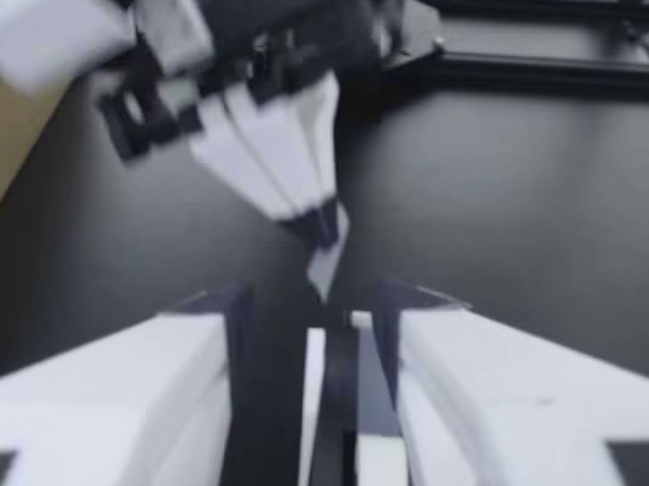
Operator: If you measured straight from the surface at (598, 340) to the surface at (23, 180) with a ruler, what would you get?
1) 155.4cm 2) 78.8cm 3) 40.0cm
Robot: 3)
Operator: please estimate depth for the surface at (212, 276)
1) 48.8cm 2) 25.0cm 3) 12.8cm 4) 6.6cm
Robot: 1)
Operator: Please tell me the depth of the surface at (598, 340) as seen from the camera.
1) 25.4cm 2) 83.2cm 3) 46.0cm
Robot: 3)
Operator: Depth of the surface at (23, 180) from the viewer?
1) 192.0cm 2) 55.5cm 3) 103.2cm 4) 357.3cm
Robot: 2)
